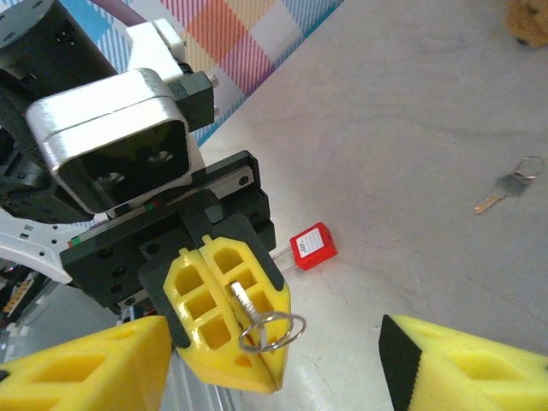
- dist the spare key located at (507, 191) to the spot at pixel (247, 202)?
1) 40 centimetres
2) 25 centimetres
- 2
- Given the spare key located at (507, 191) and the spot at pixel (158, 208), return the one farther from the camera.
1) the spare key located at (507, 191)
2) the spot at pixel (158, 208)
- 1
- So which is further, the spot at pixel (134, 73) or the spot at pixel (503, 88)?
1) the spot at pixel (503, 88)
2) the spot at pixel (134, 73)
- 1
- Which sits in front relative to the camera, the spot at pixel (316, 218) or the spot at pixel (247, 202)?
1) the spot at pixel (247, 202)
2) the spot at pixel (316, 218)
- 1
- How far off is the spot at pixel (408, 126) from whoever took this picture?
1) 69 centimetres
2) 40 centimetres
- 2
- Depth of the spot at pixel (419, 384) from the viewer?
1) 7 centimetres
2) 4 centimetres
3) 27 centimetres
4) 14 centimetres
- 1
- What's the 3D distance the spot at pixel (158, 208) to the spot at pixel (503, 88)?
1) 38 centimetres
2) 59 centimetres
- 1
